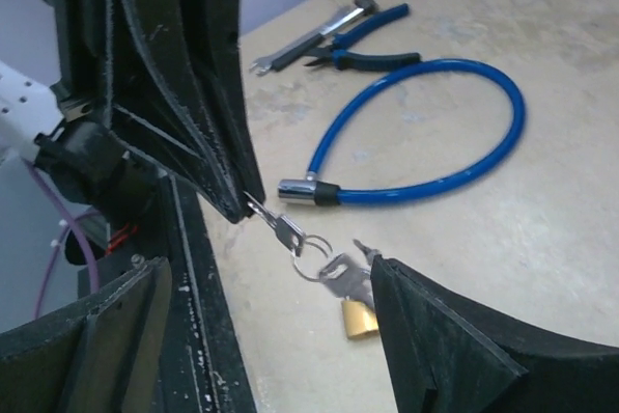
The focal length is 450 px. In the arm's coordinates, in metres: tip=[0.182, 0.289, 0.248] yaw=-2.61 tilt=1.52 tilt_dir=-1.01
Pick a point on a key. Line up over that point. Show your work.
Key: pixel (281, 226)
Where the gripper would land: (397, 408)
Offset right in the picture ≈ -0.018 m
Offset up in the picture ≈ 0.048 m
Picture right, in the arm's axes = (cos(yaw), sin(yaw)) = (cos(-2.61), sin(-2.61)) = (-0.862, -0.507)
Picture up, in the arm's axes = (-sin(yaw), cos(yaw)) = (0.507, -0.862)
Move = offset right × picture right + offset up × picture up = -0.018 × (-0.862, -0.507) + 0.048 × (0.507, -0.862) = (0.040, -0.032) m
New position = tip + move = (0.182, 0.289) + (0.040, -0.032) = (0.222, 0.257) m
Length of the move = √(0.040² + (-0.032)²) = 0.051 m
Lined up before the move (within 0.02 m)? 0.051 ≥ 0.02, so no
